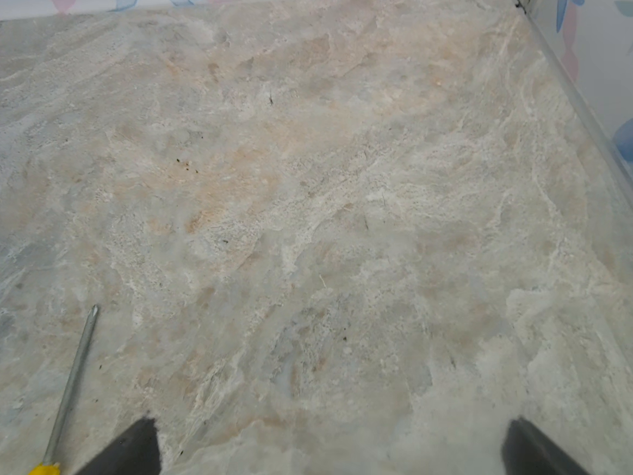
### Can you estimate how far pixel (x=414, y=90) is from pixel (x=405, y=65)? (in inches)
roughly 1.4 inches

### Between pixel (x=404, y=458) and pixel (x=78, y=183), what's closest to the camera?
pixel (x=404, y=458)

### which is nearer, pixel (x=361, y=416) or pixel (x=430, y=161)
pixel (x=361, y=416)

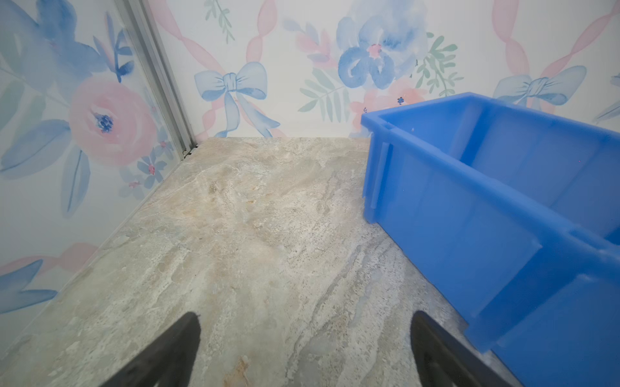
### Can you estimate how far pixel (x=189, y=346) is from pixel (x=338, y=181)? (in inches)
roughly 10.7 inches

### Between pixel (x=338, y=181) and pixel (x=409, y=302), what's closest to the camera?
pixel (x=409, y=302)

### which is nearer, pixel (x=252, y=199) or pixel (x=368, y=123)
pixel (x=368, y=123)

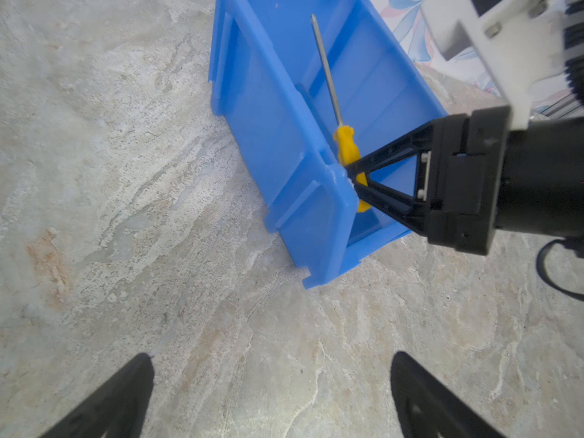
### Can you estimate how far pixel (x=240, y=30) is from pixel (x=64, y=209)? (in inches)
roughly 7.3 inches

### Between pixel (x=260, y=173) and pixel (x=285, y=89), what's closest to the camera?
pixel (x=285, y=89)

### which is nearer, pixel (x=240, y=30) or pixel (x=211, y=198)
pixel (x=240, y=30)

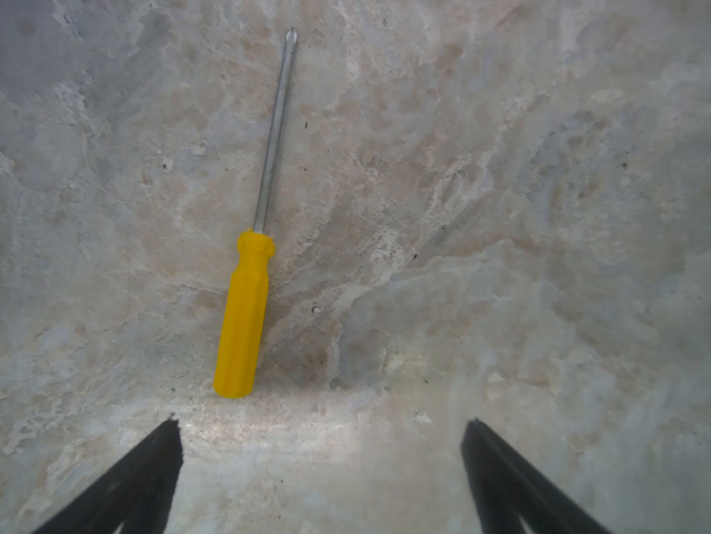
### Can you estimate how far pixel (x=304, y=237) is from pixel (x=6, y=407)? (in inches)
roughly 6.0 inches

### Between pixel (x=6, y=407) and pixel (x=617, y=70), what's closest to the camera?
pixel (x=6, y=407)

